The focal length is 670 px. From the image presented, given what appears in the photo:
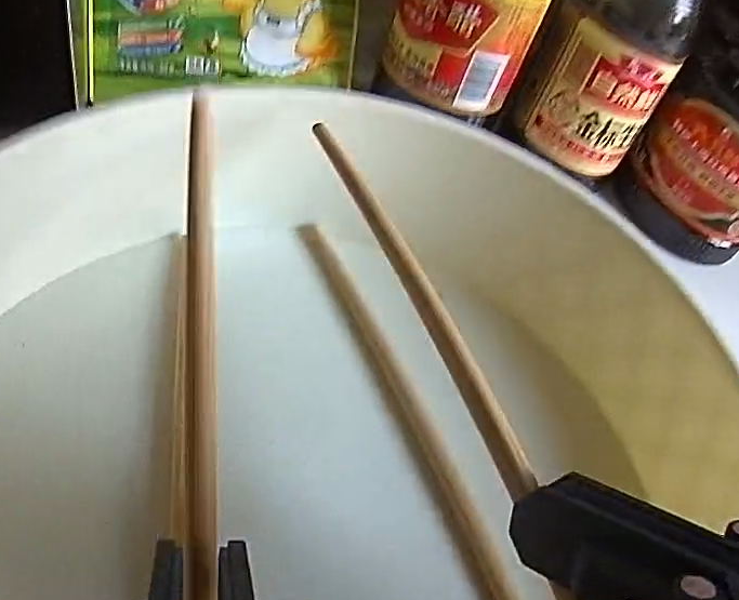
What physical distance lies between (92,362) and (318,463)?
0.248 ft

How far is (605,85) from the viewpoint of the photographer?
283mm

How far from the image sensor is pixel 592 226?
21.4 cm

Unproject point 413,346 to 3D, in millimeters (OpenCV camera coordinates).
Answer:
(15, 15, 226)

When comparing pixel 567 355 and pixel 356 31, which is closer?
pixel 567 355

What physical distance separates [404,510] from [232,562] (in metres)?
0.09

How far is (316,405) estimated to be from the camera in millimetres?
202

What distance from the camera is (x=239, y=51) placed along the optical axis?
28.7cm

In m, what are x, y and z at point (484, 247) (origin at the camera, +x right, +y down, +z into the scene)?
(0.042, -0.019, 0.237)

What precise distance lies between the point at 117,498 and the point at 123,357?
4.6 cm

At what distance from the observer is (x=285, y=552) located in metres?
0.17

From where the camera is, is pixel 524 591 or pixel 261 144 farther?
pixel 261 144

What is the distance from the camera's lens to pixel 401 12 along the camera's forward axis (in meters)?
0.28

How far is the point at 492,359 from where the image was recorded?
233mm

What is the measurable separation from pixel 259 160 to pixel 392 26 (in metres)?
0.12

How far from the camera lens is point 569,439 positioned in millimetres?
225

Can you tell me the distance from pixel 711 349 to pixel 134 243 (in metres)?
0.20

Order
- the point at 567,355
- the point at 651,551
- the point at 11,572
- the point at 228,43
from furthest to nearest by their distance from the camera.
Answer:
the point at 228,43 → the point at 567,355 → the point at 11,572 → the point at 651,551

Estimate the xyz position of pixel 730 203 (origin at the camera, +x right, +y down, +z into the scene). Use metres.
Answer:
(0.194, -0.055, 0.311)

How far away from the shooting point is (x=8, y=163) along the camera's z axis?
0.16 metres

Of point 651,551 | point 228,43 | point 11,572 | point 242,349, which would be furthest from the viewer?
point 228,43

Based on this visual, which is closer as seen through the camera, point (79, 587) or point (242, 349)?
point (79, 587)
